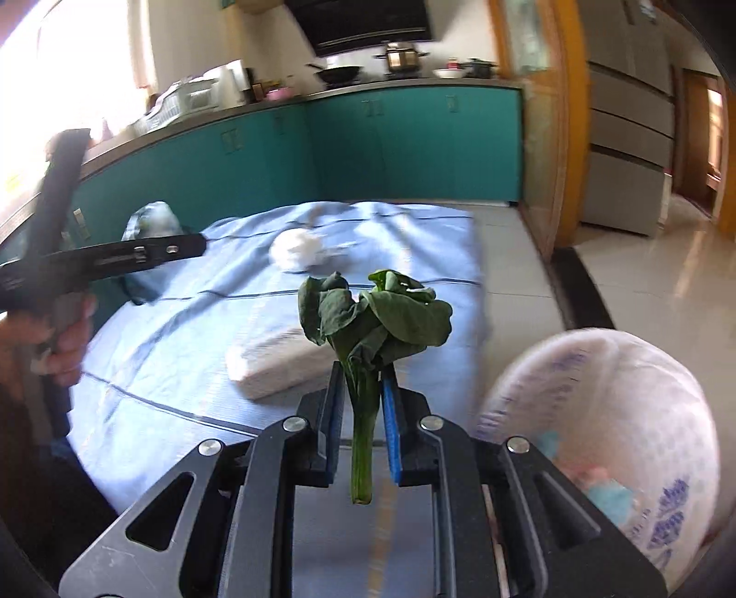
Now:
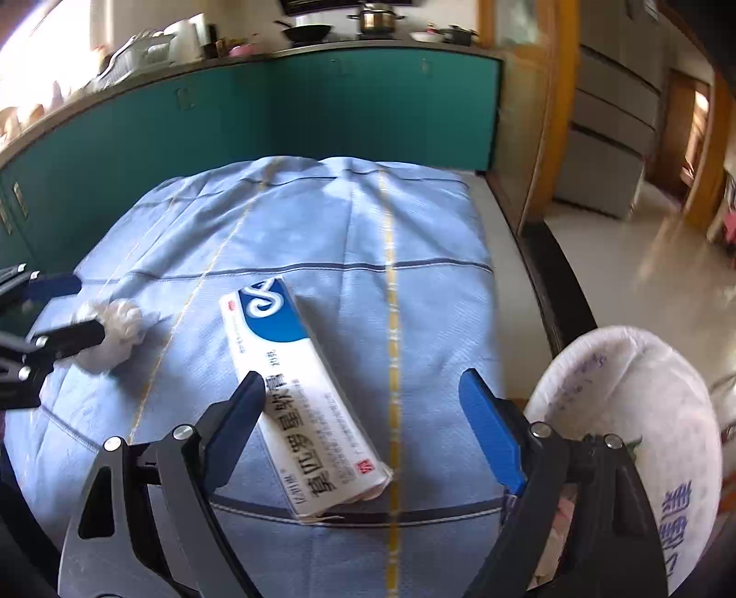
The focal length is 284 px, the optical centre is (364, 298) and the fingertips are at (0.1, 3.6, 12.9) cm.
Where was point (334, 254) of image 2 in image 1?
[363, 278]
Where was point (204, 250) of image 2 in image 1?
[263, 276]
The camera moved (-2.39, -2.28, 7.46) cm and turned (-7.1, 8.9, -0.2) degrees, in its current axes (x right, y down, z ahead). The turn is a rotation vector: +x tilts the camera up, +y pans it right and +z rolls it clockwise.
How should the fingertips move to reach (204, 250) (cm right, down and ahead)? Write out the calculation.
Match in image 1: (263, 276)
Lens distortion: too large to triangulate
Depth by eye: about 24.1 cm
Right of the camera: about -15.6 cm
Down from the camera: about -4.7 cm
From the fingertips = (right, down, depth) - fingertips = (-15.6, -4.7, 24.1) - (0.1, 3.6, 12.9) = (-15.7, -8.3, 11.2) cm
Between the fingers? no
